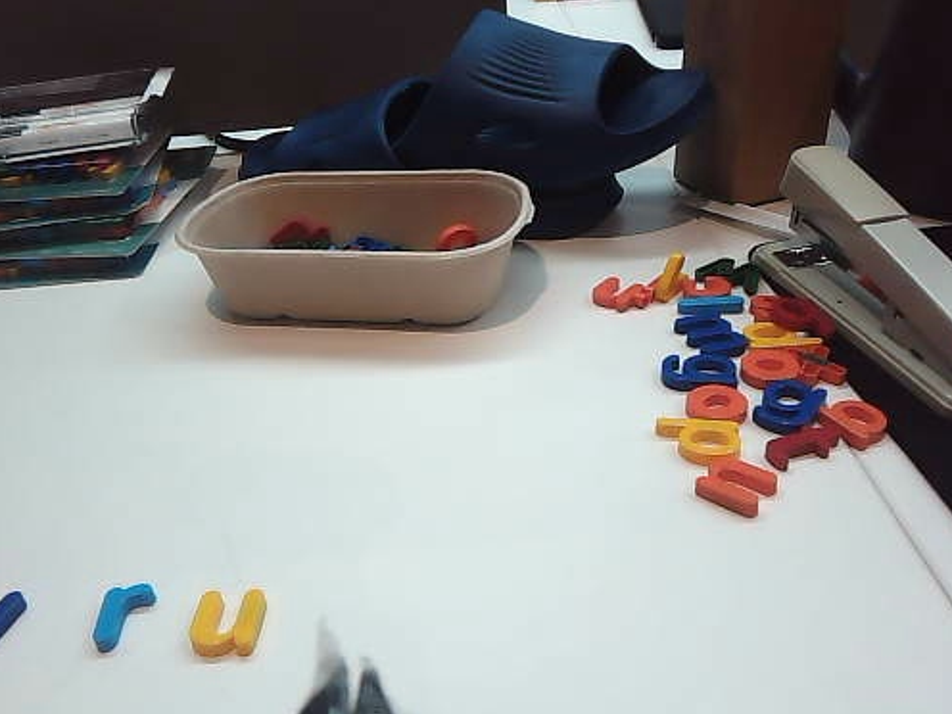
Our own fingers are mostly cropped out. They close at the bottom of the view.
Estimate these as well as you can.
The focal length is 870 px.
depth of the stapler at (895, 296)
(Unit: inches) Roughly is fine. Digits only. Answer: 15
How should I move, left or right, to get my gripper in line with the stapler at (895, 296)? Answer: right
